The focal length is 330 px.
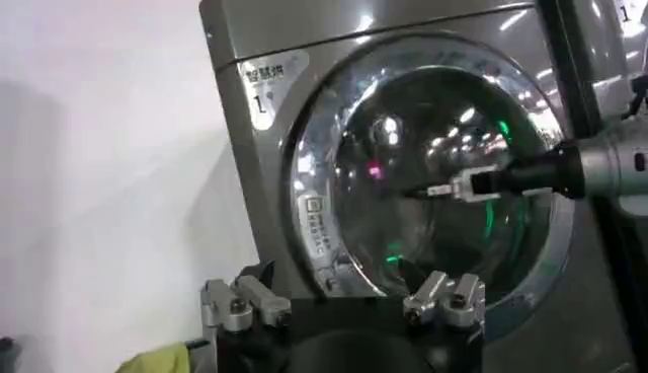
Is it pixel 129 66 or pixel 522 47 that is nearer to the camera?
pixel 522 47

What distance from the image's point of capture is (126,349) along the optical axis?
1.195 metres

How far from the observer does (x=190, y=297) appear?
48.83 inches

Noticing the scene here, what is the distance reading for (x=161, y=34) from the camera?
50.65 inches

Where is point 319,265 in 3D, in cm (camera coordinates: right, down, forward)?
(-0.4, 13.0, 55.5)

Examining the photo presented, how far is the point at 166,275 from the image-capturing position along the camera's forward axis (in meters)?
1.235

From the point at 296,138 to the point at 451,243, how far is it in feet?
1.129

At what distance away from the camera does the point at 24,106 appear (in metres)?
1.206

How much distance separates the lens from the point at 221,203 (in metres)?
1.280

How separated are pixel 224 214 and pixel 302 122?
2.650ft

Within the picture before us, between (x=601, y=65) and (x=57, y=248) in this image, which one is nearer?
(x=601, y=65)

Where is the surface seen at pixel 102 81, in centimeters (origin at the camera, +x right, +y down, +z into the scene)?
(-82.4, -39.5, 124.6)

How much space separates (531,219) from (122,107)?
4.434 ft

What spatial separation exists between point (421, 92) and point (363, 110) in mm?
114

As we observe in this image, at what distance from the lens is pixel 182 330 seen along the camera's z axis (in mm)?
1226

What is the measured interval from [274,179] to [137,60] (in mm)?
1049

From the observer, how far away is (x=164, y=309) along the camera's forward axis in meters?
1.224

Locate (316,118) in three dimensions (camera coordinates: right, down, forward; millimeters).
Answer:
(-9, -119, 581)

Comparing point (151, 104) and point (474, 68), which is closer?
point (474, 68)

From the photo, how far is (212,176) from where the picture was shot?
4.208ft

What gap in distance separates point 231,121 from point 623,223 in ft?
2.540
